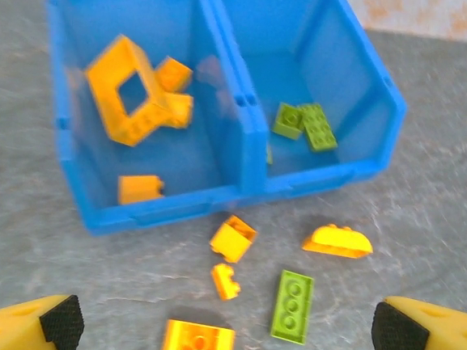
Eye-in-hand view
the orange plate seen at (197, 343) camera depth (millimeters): 278
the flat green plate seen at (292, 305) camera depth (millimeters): 313
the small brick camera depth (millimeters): 325
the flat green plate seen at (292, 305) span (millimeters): 64
